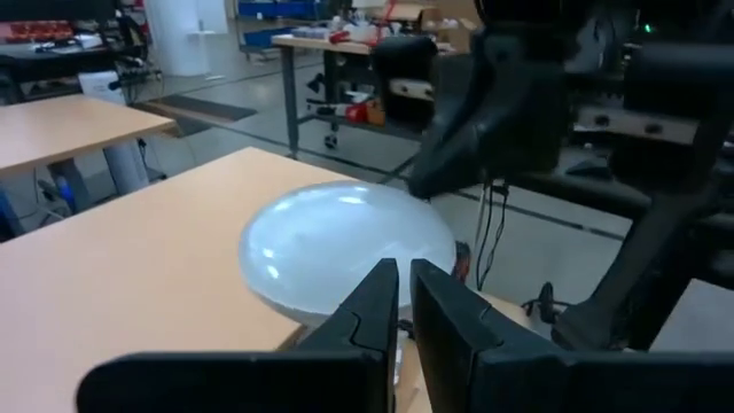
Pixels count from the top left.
Based on this photo, what's the distance between point (203,154) and point (247,56)? Use feet. -> Best guess: 9.7 ft.
Point (247,56) is how far from the camera? Use feet. -> I'd estimate 16.7 ft.
Is point (463,43) farther from the camera than point (262,345), or is it the other way around? -> Point (463,43), by depth.
Please tell me the depth of point (538,148) as seen from the camera. Use feet. -> Close to 0.6 ft.
